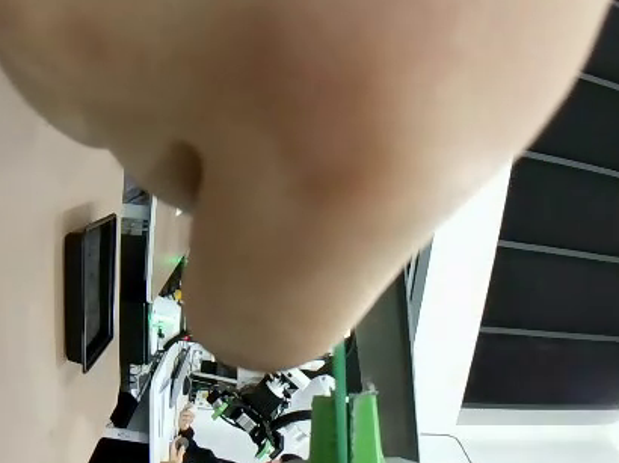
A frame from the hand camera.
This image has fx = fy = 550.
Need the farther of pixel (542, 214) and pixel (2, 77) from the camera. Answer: pixel (542, 214)
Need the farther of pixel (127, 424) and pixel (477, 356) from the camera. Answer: pixel (477, 356)
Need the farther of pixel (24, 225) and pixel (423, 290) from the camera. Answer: pixel (423, 290)
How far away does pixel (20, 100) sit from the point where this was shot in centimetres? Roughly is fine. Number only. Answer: 44
